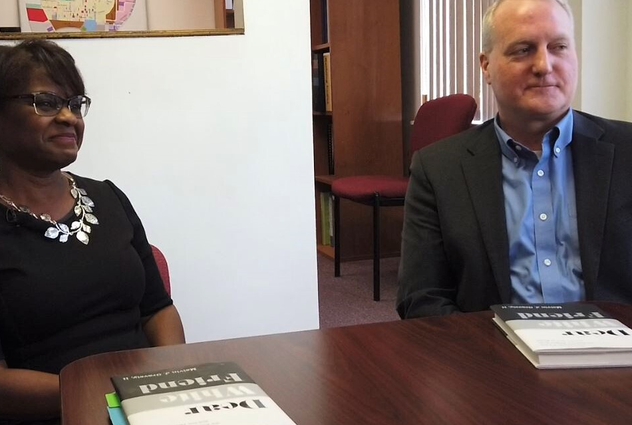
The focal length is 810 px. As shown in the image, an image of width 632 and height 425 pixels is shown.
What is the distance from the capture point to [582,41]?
3317 mm

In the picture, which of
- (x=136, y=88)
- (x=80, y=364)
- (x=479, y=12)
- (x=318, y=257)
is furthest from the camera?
(x=318, y=257)

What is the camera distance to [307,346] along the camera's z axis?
1299 mm

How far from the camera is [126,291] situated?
66.6 inches

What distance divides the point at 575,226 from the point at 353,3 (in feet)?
12.0

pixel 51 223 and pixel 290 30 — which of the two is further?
pixel 290 30

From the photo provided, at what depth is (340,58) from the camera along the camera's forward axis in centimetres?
507

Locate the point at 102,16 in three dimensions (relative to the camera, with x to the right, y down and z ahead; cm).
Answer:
(-143, -130, 541)

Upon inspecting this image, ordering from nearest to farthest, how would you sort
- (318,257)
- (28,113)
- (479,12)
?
1. (28,113)
2. (479,12)
3. (318,257)

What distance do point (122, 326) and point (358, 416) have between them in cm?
83

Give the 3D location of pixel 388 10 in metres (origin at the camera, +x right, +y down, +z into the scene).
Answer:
(0.47, -1.30, 5.19)

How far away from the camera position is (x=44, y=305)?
5.14 ft

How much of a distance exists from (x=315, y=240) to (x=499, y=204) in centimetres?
109

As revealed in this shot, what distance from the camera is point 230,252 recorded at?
2.61 m

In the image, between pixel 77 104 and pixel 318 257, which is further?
pixel 318 257

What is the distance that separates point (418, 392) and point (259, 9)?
1.76 m

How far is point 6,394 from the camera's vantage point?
58.2 inches

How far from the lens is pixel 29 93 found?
1.64m

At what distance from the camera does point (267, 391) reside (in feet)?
3.61

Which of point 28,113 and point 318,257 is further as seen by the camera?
point 318,257

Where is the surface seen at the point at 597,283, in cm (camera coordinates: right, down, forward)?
(57, 14, 162)

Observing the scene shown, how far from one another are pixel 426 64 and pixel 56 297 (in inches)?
158

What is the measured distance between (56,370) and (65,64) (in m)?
0.63
